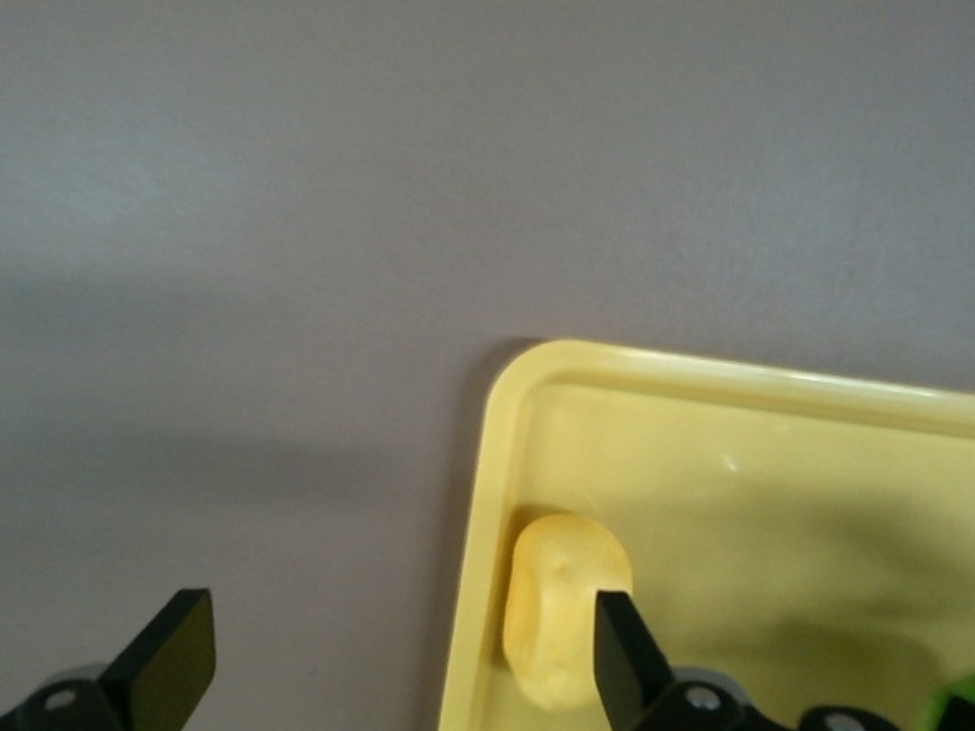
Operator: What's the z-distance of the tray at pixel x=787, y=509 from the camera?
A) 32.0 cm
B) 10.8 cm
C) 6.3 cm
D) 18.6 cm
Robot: A)
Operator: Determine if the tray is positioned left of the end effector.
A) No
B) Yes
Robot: A)
